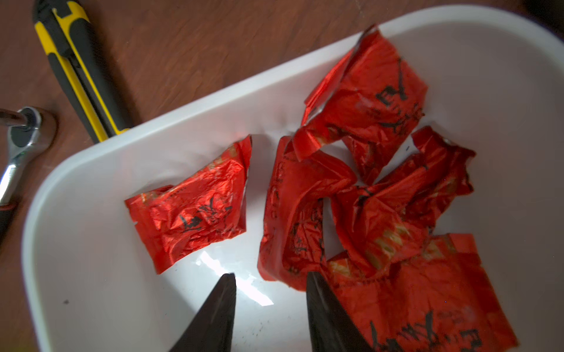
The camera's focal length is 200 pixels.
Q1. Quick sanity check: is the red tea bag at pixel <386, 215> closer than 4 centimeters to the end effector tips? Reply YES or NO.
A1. NO

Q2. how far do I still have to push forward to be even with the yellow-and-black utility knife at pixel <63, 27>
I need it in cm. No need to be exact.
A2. about 12 centimeters

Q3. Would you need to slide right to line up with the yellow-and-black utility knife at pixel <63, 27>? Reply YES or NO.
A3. NO

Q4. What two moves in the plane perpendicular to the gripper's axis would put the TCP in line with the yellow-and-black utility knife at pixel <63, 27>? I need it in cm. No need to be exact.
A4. left: 16 centimeters, up: 11 centimeters

